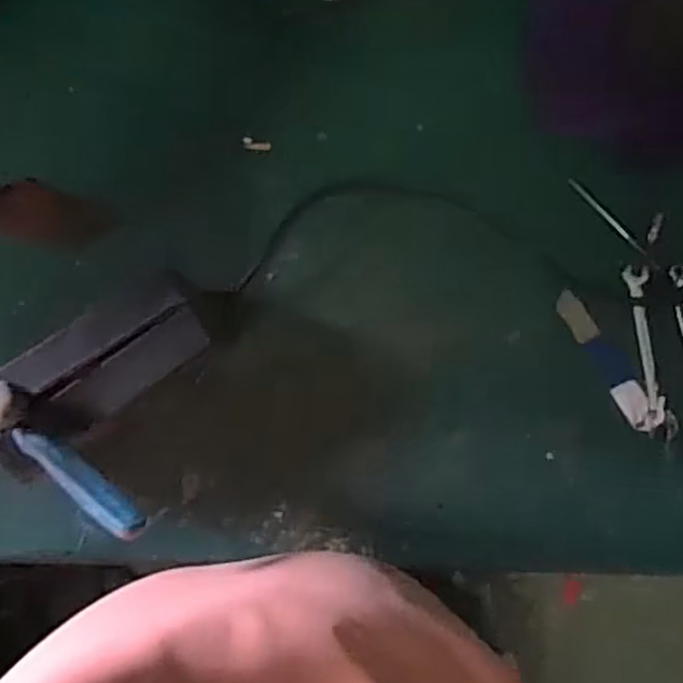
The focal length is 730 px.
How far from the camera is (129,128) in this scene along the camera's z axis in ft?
1.750

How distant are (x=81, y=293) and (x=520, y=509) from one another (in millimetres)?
334

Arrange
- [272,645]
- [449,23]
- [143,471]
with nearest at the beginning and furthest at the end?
[272,645]
[143,471]
[449,23]

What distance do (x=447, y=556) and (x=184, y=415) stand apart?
198 millimetres

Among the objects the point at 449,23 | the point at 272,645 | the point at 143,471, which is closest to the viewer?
the point at 272,645

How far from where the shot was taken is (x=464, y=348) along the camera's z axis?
1.659ft

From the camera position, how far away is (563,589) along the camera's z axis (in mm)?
1306

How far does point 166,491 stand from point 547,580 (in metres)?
0.989

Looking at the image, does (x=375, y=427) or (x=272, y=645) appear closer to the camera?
(x=272, y=645)

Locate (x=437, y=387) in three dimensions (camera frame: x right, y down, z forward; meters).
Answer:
(0.067, 0.030, 0.506)

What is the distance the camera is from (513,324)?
1.663ft

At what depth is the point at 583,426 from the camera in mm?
502

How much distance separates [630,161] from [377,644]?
0.414 m

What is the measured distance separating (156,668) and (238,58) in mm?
411

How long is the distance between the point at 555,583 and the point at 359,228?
3.327 ft

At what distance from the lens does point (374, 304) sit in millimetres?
507

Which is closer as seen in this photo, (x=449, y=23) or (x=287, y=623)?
(x=287, y=623)

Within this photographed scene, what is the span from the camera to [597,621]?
1.379 meters

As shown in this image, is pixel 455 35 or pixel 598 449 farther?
pixel 455 35

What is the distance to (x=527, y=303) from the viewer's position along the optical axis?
509 millimetres

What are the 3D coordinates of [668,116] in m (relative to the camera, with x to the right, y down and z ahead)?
(0.251, -0.172, 0.534)

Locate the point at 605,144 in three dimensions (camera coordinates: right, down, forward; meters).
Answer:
(0.210, -0.157, 0.558)

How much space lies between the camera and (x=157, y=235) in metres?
0.515
